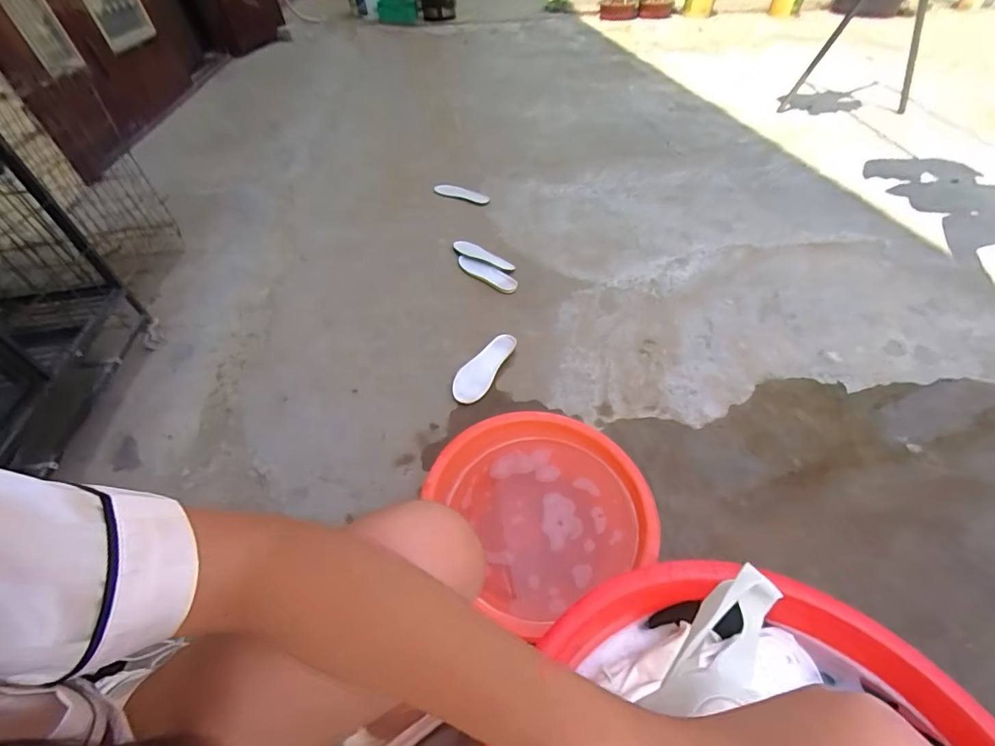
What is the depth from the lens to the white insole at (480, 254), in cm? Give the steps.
Opposite edges: (452, 244), (515, 266)
Physical size parallel to the image plane ≈ 20.5 cm
Apparent size = √((515 − 452)² + (266 − 244)²) = 67 px
Focal length ≈ 440 px
Distance from the camera = focal length × physical size / apparent size = 440 × 20.5 / 67 = 134.6 cm
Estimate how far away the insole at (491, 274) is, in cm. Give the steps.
Opposite edges: (457, 257), (516, 289)
Physical size parallel to the image plane ≈ 19.9 cm
Apparent size = √((516 − 457)² + (289 − 257)²) = 67 px
Distance from the camera = focal length × physical size / apparent size = 440 × 19.9 / 67 = 130.7 cm
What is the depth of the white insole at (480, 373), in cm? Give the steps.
Opposite edges: (515, 338), (454, 399)
Physical size parallel to the image plane ≈ 20.2 cm
Apparent size = √((515 − 454)² + (399 − 338)²) = 86 px
Distance from the camera = focal length × physical size / apparent size = 440 × 20.2 / 86 = 103.3 cm
